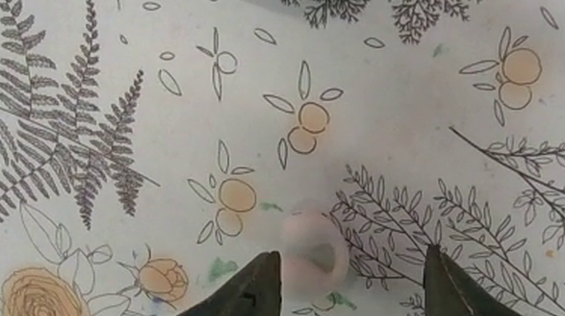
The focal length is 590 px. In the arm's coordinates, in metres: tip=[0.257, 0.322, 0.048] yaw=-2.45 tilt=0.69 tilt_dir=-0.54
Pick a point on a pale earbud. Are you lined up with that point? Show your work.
Pale earbud: pixel (308, 232)
Spot straight below the gripper: (381, 229)
Gap right in the picture ≈ -0.022 m
Gap up in the picture ≈ -0.001 m
Picture right, in the arm's axes = (cos(yaw), sin(yaw)) = (cos(-2.45), sin(-2.45)) = (-0.770, -0.638)
Picture up, in the arm's axes = (-sin(yaw), cos(yaw)) = (0.638, -0.770)
Move = gap right × picture right + gap up × picture up = -0.022 × (-0.770, -0.638) + (-0.001) × (0.638, -0.770) = (0.016, 0.015) m
Goal = tip + move = (0.257, 0.322) + (0.016, 0.015) = (0.273, 0.337) m
Length of the move = √(0.016² + 0.015²) = 0.022 m
Lined up (within 0.02 m)? 0.022 ≥ 0.02, so no
